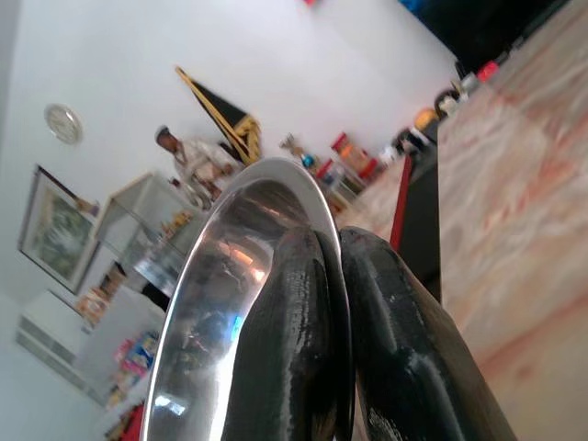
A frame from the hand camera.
Q1. Pick the nearer of pixel (x=503, y=288) and pixel (x=345, y=278).
A1. pixel (x=345, y=278)

Q2. Pick the nearer of pixel (x=571, y=292) and pixel (x=567, y=374).
A2. pixel (x=567, y=374)

Q3. Pick the nearer of pixel (x=563, y=97) and pixel (x=553, y=329).
A3. pixel (x=553, y=329)

Q4. What's the z-distance of pixel (x=230, y=298) from the camera (inches)?
A4. 8.2

Q5. Determine the distance from pixel (x=571, y=292) to pixel (x=345, y=278). Give it in inches.
A5. 9.6

